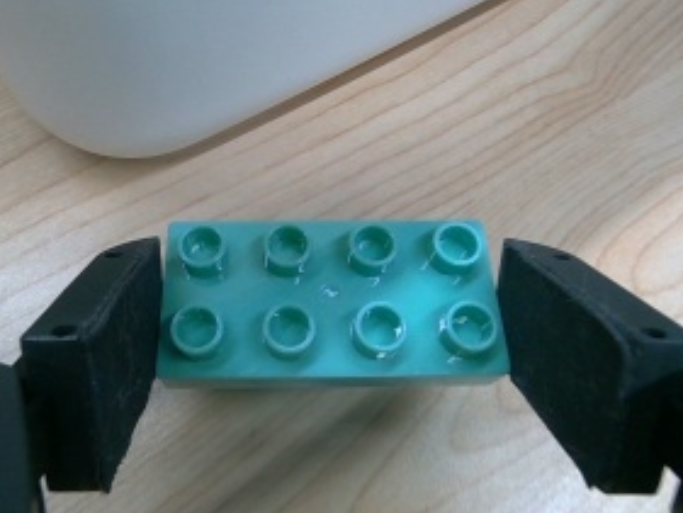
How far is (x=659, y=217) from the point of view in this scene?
159 mm

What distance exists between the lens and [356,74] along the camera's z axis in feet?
0.55

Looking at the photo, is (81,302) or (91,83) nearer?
(81,302)

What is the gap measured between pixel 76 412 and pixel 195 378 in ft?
0.08

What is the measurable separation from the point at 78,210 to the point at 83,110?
0.107ft

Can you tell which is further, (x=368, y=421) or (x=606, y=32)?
(x=606, y=32)

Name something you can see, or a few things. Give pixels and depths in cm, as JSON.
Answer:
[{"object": "white bin", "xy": [246, 37], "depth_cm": 11.3}]

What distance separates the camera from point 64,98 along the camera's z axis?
0.11 m

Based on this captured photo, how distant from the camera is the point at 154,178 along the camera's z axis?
140 millimetres

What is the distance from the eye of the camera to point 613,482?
0.242ft

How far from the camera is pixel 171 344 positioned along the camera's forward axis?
0.285 feet

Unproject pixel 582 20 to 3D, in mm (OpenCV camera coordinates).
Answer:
(82, -82, 191)

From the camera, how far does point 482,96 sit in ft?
0.56

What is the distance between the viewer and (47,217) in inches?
5.12

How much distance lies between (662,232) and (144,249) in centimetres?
14.1

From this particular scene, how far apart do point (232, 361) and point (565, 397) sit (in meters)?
0.05

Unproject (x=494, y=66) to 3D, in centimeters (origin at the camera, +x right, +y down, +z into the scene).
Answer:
(4.9, -6.1, 17.6)

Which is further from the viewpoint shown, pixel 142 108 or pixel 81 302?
pixel 142 108
